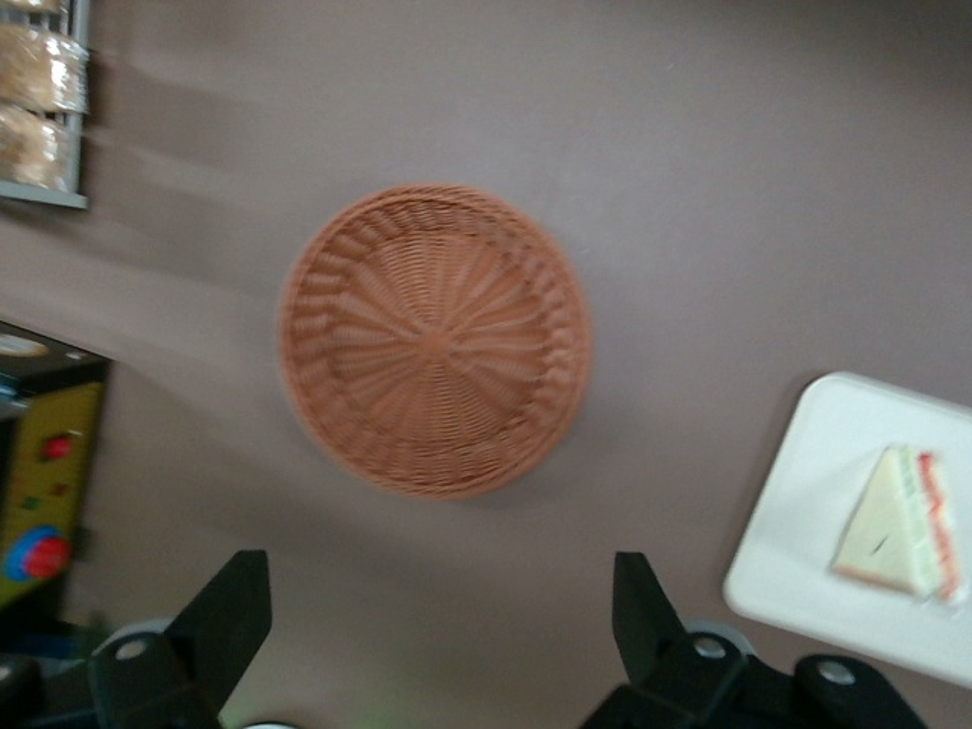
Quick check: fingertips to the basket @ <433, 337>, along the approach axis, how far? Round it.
About 43 centimetres.

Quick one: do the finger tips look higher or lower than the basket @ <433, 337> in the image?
Lower.

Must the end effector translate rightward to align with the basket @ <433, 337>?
no

